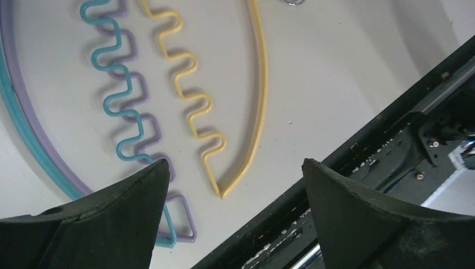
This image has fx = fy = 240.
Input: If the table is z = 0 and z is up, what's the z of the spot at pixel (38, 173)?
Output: Relative to the table, the height of the spot at pixel (38, 173) is 0.0 centimetres.
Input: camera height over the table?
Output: The camera is 28.5 centimetres above the table.
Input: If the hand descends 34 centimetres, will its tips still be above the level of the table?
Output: no
